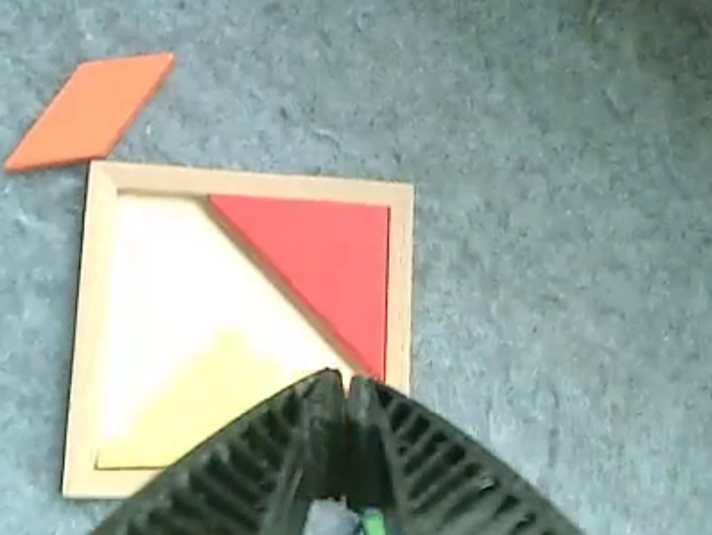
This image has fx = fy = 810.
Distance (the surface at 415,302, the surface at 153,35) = 6 inches.
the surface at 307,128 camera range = 13 inches.
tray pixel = 79,331
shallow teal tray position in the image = Not in view.
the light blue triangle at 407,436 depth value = No light blue triangle visible.
